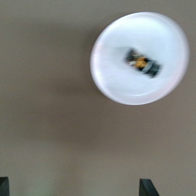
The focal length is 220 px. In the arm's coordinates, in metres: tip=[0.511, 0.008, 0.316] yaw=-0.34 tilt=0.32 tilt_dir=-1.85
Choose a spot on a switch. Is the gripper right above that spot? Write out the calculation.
Switch: at (142, 62)
Going straight down, the gripper lands at: (80, 67)
Offset right in the image ≈ 0.116 m
Offset up in the image ≈ 0.018 m
Image right, in the arm's axes = (cos(yaw), sin(yaw)) = (cos(-0.34), sin(-0.34)) = (0.943, -0.333)
Image up, in the arm's axes = (-sin(yaw), cos(yaw)) = (0.333, 0.943)
Move = offset right * image right + offset up * image up = 0.116 * (0.943, -0.333) + 0.018 * (0.333, 0.943) = (0.115, -0.022) m
Target = tip + move = (0.511, 0.008) + (0.115, -0.022) = (0.626, -0.014) m
Distance to move = sqrt(0.115^2 + (-0.022)^2) = 0.117 m
Lined up (within 0.02 m)? 0.117 >= 0.02, so no
